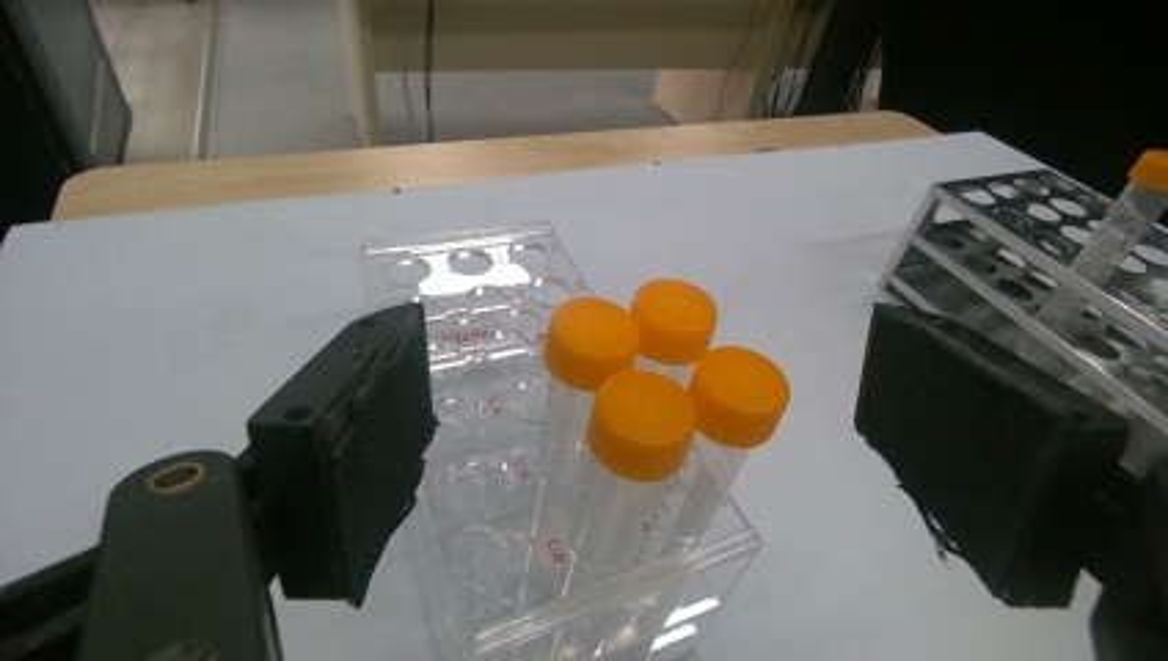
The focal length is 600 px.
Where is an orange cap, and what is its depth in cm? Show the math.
Pixel: (643, 408)
Opposite edges: (641, 373), (641, 480)
Size in pixels = 480 - 373 = 107 px
Physical size ~ 2.2 cm
Depth = focal length * physical size / size in pixels = 600 * 2.2 / 107 = 12.3 cm
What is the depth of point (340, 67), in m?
2.335
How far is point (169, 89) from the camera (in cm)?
203.0
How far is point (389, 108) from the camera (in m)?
1.595
